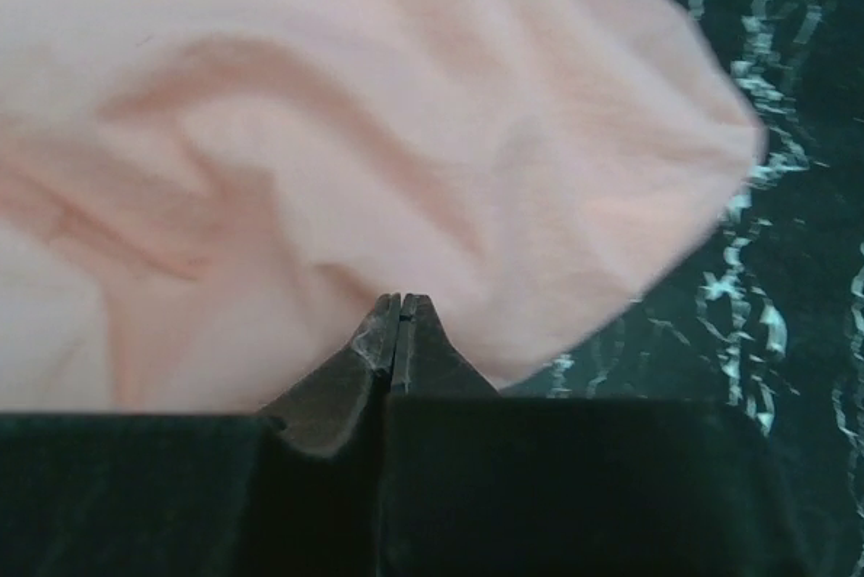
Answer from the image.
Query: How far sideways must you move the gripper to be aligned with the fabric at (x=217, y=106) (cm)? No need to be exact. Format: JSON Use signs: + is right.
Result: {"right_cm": -5}
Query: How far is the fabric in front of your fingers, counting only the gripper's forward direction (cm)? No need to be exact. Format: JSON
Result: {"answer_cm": 6}
